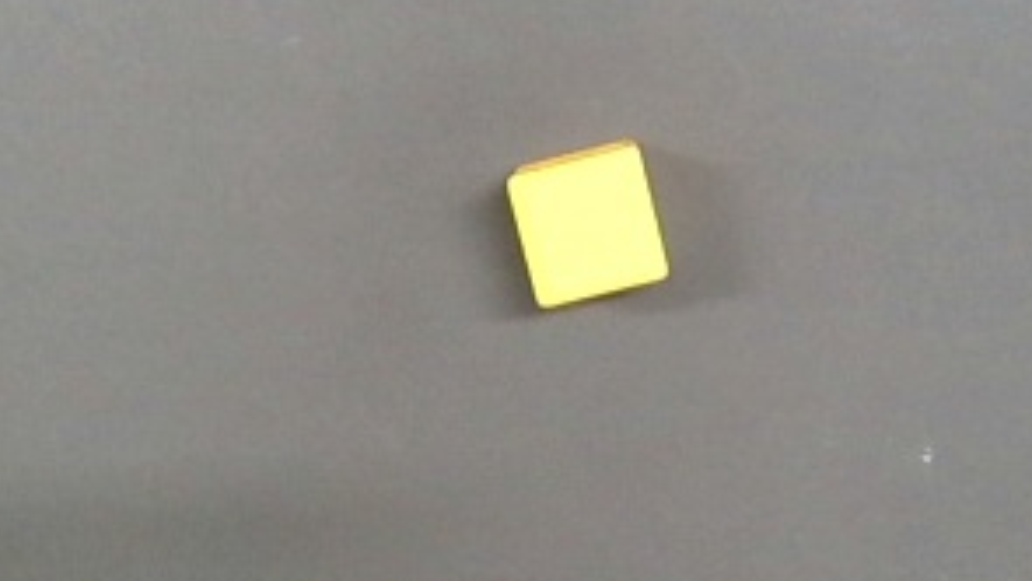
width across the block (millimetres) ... 54
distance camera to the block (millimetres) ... 497
